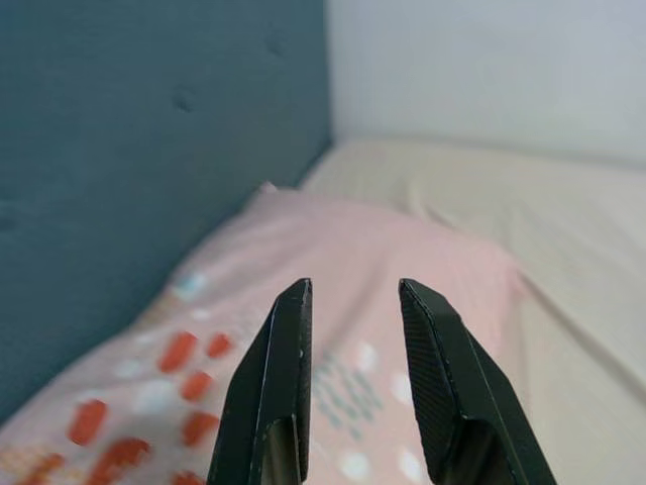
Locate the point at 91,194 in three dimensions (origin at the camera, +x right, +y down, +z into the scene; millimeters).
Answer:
(-191, -35, 331)

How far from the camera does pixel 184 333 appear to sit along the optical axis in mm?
331

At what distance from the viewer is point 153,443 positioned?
0.26 m

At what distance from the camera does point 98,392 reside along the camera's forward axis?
295mm

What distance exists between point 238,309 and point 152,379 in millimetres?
85

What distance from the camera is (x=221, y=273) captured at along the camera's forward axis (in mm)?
391

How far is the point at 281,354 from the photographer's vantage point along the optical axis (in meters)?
0.08

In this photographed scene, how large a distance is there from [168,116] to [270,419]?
38.7 cm

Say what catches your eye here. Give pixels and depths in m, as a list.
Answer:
- pillow (333,302): 0.361 m

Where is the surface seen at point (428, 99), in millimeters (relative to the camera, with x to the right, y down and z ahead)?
(202, -267, 792)

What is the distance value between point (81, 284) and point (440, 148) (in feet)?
2.23

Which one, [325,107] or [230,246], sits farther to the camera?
[325,107]

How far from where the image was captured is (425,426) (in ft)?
0.28

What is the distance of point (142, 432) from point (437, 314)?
25.9 centimetres

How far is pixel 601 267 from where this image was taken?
55.3 centimetres

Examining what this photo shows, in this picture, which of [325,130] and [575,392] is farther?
[325,130]

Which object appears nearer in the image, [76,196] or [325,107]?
[76,196]

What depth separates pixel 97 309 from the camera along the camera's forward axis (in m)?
0.36
